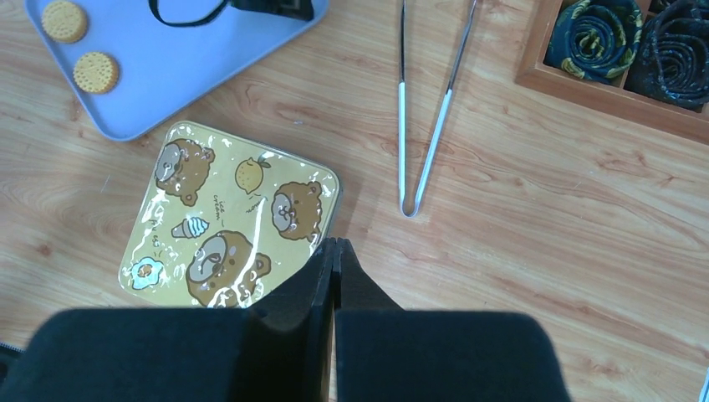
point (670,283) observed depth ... 15.7 inches
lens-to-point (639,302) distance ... 15.7 inches
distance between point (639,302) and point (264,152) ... 17.3 inches
